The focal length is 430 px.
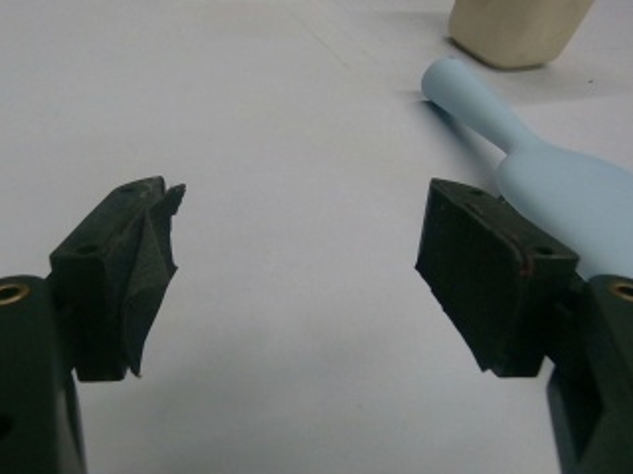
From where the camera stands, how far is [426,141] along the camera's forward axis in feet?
0.897

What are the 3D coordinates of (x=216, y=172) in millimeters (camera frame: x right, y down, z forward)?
(-51, -33, 214)

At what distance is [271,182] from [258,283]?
6.4 centimetres

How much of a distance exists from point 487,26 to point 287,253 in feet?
0.949

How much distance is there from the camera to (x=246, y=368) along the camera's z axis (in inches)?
5.74

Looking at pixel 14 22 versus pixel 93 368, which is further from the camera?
pixel 14 22

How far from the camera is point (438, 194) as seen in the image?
0.105 m

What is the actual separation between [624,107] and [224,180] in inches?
13.27

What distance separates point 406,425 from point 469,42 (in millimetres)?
340

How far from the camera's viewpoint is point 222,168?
0.711ft

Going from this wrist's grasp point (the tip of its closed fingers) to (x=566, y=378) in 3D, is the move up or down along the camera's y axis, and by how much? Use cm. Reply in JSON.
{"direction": "down", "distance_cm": 2.8}

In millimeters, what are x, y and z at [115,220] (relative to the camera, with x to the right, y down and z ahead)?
(-40, -3, 83)

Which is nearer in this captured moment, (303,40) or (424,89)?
(424,89)

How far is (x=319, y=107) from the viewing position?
0.278 m

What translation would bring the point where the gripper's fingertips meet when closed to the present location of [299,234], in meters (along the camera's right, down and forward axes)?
(-0.002, 0.003, 0.088)

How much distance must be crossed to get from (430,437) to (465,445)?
0.039 ft

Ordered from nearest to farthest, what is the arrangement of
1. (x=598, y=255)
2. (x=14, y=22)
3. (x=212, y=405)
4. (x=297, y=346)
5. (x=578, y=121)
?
(x=212, y=405), (x=297, y=346), (x=598, y=255), (x=14, y=22), (x=578, y=121)

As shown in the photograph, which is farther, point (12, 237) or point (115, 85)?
point (115, 85)

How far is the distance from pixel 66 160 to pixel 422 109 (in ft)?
0.738

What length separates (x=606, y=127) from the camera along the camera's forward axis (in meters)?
0.334

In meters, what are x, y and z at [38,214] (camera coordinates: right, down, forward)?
(-0.119, -0.010, 0.172)

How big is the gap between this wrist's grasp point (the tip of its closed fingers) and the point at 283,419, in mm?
70

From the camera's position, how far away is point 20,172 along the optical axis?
18.7 centimetres

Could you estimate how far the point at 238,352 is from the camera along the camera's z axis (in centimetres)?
14.9

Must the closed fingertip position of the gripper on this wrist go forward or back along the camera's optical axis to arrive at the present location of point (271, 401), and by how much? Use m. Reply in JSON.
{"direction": "forward", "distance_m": 0.032}

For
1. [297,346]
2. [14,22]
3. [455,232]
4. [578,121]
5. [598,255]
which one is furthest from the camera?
[578,121]

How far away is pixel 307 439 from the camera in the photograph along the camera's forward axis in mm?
134
